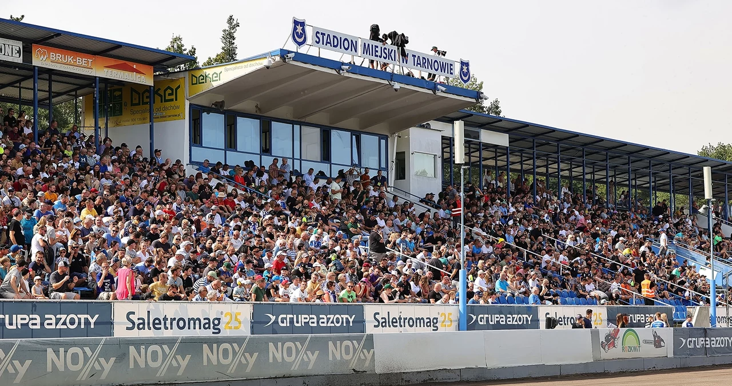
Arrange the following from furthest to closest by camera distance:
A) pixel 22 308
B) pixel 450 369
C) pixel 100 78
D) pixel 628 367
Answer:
pixel 100 78 → pixel 628 367 → pixel 450 369 → pixel 22 308

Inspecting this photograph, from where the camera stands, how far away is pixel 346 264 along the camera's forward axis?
66.7 ft

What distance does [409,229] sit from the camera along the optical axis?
26328 mm

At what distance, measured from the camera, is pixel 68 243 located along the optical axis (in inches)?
615

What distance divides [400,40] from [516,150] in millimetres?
13883

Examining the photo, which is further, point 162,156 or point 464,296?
point 162,156

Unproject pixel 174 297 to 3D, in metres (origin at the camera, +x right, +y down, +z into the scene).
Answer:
(-3.14, 1.71, 14.48)

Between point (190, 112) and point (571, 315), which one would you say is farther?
point (190, 112)

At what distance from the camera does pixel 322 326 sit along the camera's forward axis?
15359 millimetres

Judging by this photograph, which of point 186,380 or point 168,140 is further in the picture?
point 168,140

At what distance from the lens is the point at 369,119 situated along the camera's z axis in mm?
32125

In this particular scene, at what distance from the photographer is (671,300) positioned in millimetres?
28266

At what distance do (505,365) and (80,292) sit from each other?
7.70 m

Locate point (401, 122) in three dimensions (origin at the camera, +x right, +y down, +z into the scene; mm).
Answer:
(1326, -2621, 32875)

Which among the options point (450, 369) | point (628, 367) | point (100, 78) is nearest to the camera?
point (450, 369)

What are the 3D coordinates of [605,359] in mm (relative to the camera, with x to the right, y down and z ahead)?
(5002, 3472, 18516)

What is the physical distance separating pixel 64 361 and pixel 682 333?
14.7 metres

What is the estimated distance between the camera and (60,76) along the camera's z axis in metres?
26.6

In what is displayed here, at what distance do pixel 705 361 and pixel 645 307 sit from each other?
1.84 metres

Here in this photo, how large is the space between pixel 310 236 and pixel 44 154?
650 cm

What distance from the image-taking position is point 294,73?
26.1 meters

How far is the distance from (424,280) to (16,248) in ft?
28.6

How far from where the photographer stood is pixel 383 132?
3328 cm
